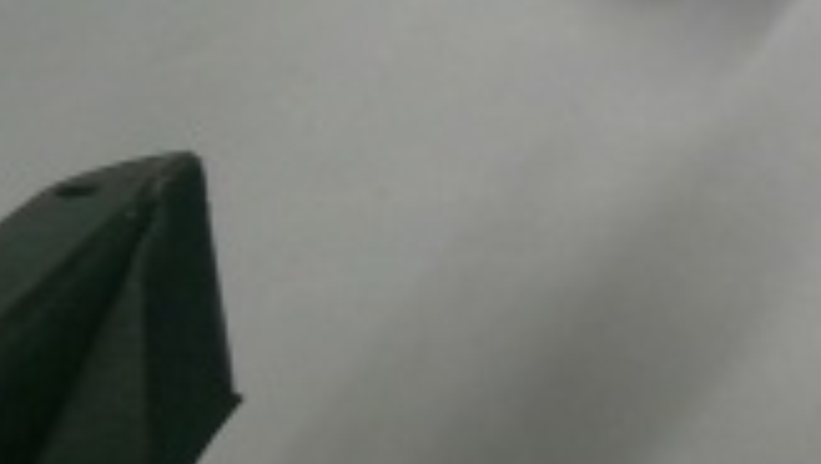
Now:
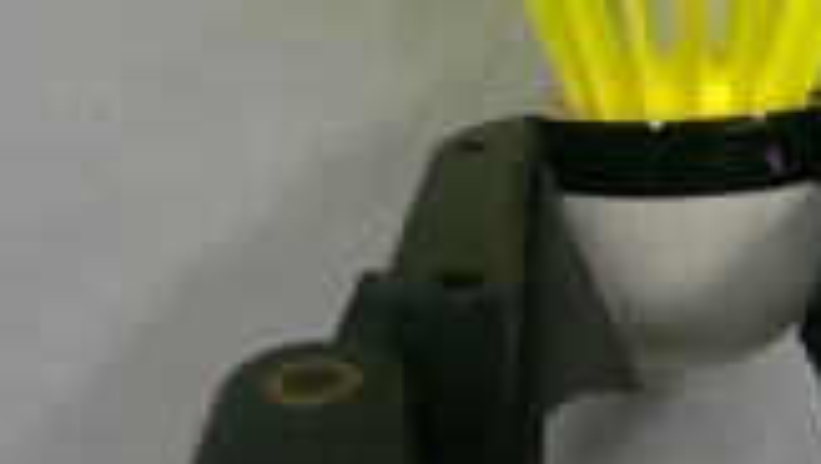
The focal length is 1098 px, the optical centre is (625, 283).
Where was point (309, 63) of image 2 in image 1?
out of view
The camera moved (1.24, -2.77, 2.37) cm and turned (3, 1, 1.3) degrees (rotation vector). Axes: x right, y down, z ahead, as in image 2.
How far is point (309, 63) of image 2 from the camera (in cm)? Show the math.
Same point in image 1: out of view, so can't triangulate
Depth ≈ 11.9 cm
